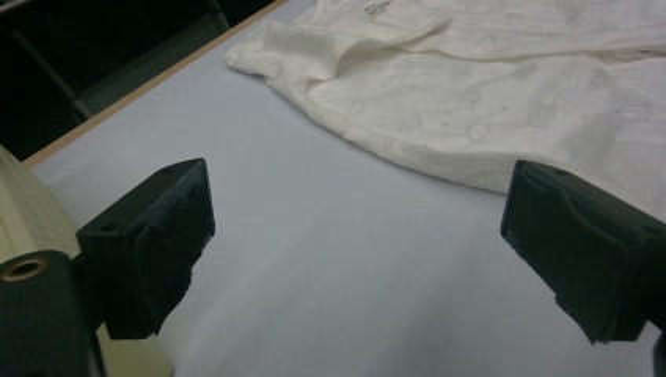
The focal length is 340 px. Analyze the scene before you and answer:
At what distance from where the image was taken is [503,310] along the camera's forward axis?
127mm

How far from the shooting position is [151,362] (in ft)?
0.452

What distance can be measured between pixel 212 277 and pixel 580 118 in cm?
20.6

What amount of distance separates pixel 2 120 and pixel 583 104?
1732mm

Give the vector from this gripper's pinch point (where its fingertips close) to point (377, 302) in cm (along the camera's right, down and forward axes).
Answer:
(0.9, 4.6, 3.2)

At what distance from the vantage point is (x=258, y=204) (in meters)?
0.207

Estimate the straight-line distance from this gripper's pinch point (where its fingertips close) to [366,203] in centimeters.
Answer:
7.2

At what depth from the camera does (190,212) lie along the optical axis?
0.086 meters

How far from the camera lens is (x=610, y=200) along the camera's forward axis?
74mm

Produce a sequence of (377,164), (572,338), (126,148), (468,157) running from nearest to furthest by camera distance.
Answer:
(572,338) → (468,157) → (377,164) → (126,148)

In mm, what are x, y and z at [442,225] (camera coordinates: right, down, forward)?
(51, 17, 161)

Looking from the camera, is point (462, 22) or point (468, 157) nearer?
point (468, 157)

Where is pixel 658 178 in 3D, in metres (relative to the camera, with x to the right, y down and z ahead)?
(0.134, -0.004, 0.140)

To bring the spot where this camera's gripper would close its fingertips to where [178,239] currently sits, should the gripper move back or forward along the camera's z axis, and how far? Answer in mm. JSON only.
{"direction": "back", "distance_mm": 32}

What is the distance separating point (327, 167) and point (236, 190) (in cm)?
6.2

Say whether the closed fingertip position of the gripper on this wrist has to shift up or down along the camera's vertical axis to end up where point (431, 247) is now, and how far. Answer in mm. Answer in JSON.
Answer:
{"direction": "down", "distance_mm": 25}

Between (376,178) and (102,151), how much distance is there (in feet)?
0.901

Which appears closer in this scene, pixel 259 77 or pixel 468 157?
pixel 468 157

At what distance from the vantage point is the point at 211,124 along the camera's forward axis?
0.295m

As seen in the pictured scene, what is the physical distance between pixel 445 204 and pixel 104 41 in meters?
1.799

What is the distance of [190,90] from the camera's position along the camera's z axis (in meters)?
0.361

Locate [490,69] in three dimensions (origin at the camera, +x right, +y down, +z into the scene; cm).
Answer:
(10.5, -8.0, 22.7)

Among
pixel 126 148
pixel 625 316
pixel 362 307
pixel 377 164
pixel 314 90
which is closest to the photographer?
pixel 625 316

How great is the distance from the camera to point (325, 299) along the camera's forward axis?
0.152m

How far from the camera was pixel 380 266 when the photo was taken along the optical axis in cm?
15.5

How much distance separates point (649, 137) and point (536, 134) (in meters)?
0.044
